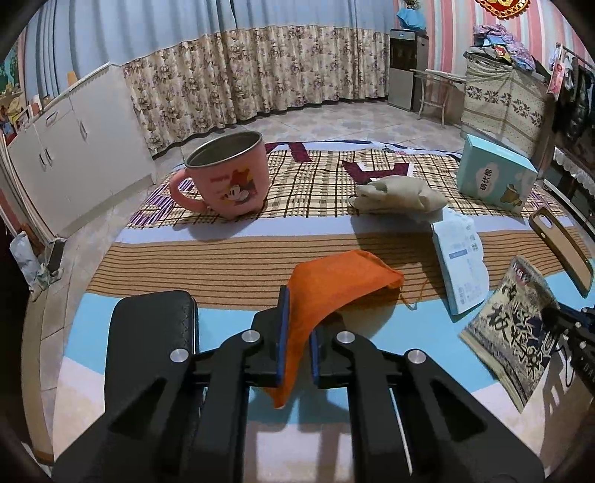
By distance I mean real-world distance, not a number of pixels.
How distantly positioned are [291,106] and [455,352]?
2.599 metres

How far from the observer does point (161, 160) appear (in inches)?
63.69

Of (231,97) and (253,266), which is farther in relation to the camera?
(231,97)

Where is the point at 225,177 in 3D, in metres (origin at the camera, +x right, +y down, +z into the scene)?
(-0.061, -0.054, 0.184)

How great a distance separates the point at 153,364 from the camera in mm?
112

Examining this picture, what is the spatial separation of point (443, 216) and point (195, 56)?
2.134 metres

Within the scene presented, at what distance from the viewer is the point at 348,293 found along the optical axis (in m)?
0.100

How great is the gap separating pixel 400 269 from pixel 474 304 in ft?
0.230

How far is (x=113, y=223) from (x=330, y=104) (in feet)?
7.916

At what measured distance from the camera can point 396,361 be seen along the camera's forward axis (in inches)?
2.63

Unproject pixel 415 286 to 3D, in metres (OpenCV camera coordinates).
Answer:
(0.091, 0.035, 0.158)

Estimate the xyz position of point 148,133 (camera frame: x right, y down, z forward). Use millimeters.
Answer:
(-1268, -915, 1497)

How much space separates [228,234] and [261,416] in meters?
0.160

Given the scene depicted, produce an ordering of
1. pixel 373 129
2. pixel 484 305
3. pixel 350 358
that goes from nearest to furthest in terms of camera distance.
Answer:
pixel 350 358, pixel 484 305, pixel 373 129

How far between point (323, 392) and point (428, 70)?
2633 millimetres

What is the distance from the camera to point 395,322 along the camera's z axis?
0.141m

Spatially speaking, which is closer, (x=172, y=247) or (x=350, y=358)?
(x=350, y=358)

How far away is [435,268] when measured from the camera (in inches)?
6.56

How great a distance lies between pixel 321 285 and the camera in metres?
0.107

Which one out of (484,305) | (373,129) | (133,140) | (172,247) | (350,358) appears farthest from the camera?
(373,129)

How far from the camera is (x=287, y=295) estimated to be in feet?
0.354

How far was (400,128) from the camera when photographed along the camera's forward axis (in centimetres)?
166.4
